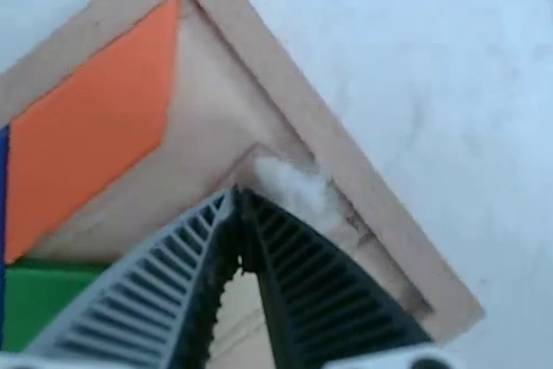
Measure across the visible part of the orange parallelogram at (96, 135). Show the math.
Real span ~ 2.5 cm
Opposite edges: (57, 86), (124, 170)
Apparent span = sqrt((124 - 57)**2 + (170 - 86)**2) = 107 px
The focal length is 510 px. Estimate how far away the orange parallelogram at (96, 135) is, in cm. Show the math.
Depth = focal length * real span / apparent span = 510 * 2.5 / 107 = 11.9 cm
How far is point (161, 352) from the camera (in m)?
0.08
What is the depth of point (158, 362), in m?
0.08
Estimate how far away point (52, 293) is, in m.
0.12
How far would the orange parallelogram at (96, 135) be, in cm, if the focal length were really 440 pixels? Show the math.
Depth = focal length * real span / apparent span = 440 * 2.5 / 107 = 10.3 cm
